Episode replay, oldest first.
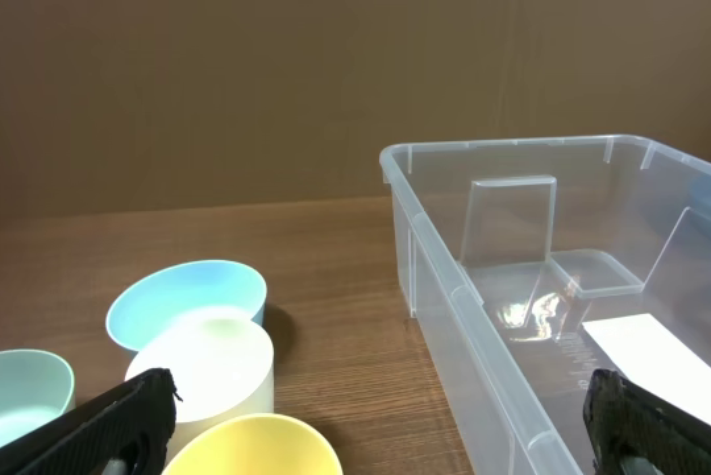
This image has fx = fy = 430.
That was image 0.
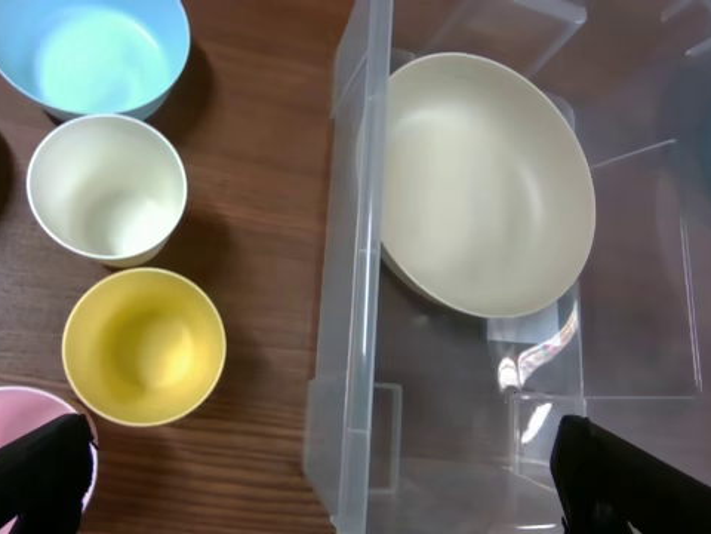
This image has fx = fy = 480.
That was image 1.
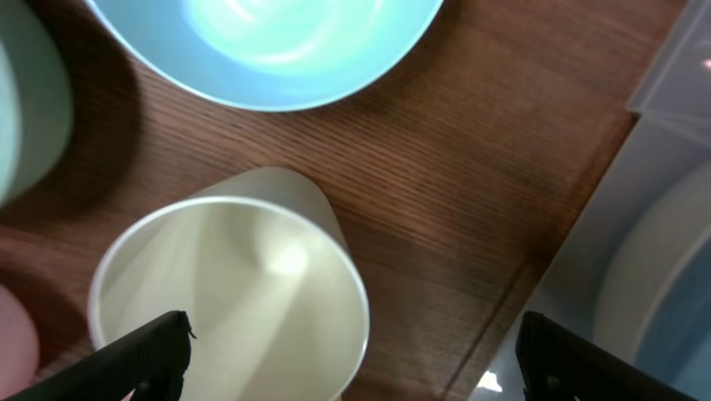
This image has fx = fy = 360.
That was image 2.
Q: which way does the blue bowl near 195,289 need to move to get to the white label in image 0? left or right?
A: Right.
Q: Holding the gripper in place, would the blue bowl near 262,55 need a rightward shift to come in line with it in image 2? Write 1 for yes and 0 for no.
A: 1
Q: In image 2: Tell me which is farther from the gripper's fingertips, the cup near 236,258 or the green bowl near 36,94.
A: The green bowl.
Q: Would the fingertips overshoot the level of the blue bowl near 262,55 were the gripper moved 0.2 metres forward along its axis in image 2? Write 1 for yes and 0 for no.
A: 1
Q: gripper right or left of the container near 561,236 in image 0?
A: Left.
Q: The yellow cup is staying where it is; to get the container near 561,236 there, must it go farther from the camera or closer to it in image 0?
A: Closer.
